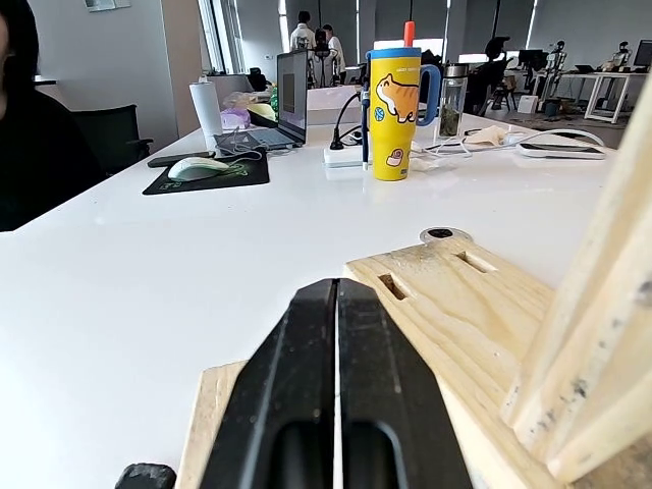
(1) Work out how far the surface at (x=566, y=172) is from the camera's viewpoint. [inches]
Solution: 22.0 in
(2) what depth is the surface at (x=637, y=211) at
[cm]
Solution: 6.6 cm
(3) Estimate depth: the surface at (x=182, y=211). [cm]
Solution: 49.9 cm
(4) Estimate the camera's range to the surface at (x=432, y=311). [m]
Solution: 0.216 m
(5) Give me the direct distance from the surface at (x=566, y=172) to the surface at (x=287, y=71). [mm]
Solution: 823 mm
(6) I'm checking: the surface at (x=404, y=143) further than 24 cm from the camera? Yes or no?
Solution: Yes
